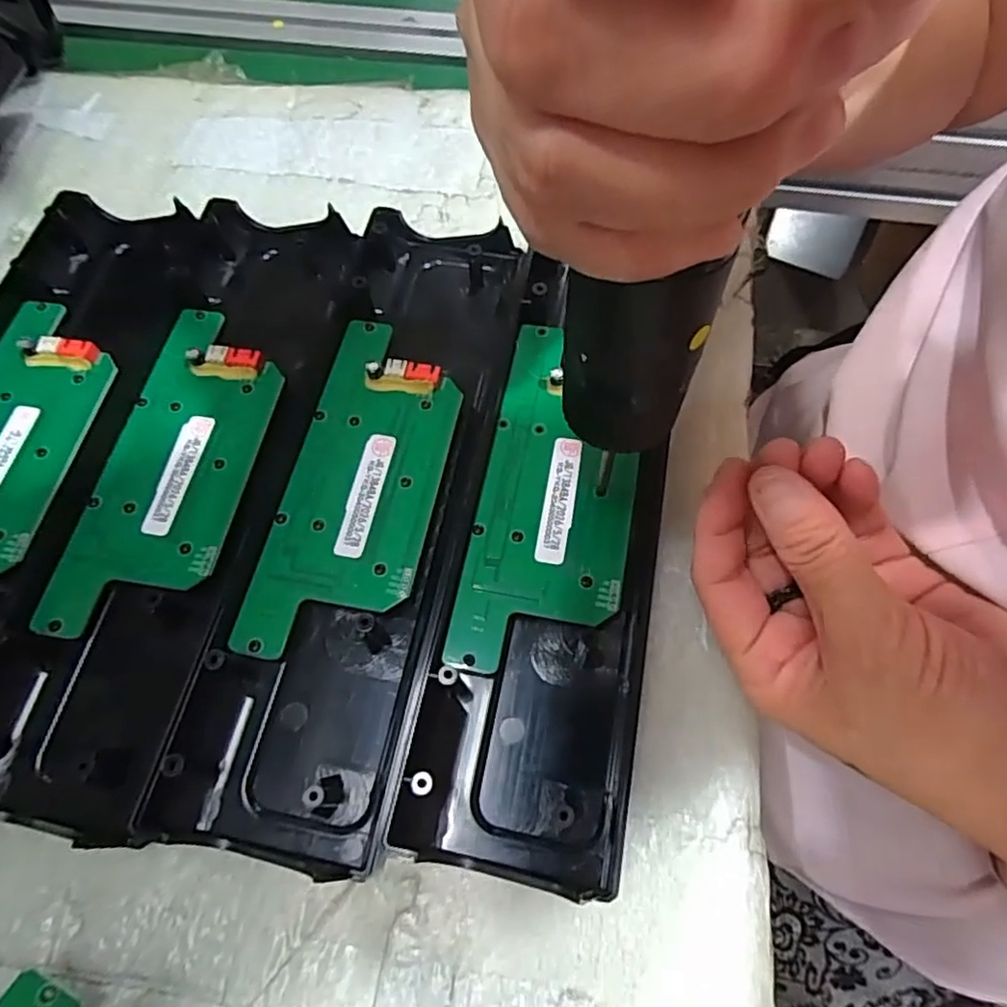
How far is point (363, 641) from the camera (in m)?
0.227
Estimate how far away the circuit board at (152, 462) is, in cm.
23.4
